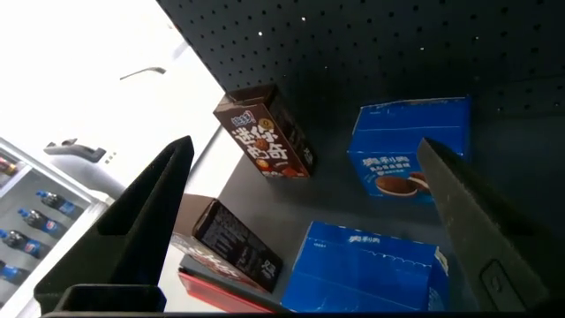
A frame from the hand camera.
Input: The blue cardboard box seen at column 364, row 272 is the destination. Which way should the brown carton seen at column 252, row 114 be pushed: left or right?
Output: right
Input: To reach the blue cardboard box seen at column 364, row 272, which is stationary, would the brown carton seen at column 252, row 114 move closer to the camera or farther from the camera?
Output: closer
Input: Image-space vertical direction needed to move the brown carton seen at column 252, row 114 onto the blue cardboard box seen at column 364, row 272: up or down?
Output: down
